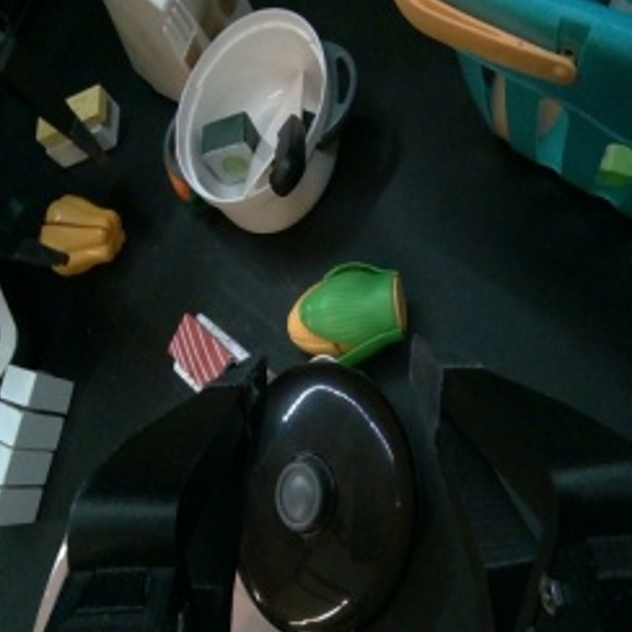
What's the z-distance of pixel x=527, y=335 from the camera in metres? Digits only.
0.246
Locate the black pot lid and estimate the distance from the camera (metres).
x=325, y=483, 0.214 m
